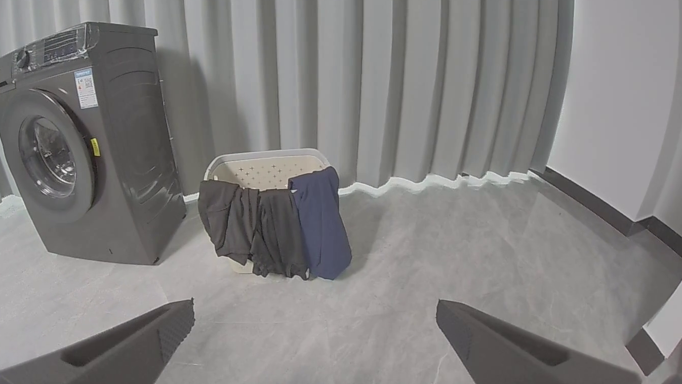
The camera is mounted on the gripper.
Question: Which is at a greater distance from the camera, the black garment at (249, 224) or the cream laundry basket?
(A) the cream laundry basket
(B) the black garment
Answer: A

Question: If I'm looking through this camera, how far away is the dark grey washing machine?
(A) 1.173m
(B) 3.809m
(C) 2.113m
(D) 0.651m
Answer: D

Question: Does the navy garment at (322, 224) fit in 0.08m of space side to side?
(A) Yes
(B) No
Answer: B

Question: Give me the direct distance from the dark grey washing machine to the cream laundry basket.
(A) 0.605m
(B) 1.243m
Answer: A

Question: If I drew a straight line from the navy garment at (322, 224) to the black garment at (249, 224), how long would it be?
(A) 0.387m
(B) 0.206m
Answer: B

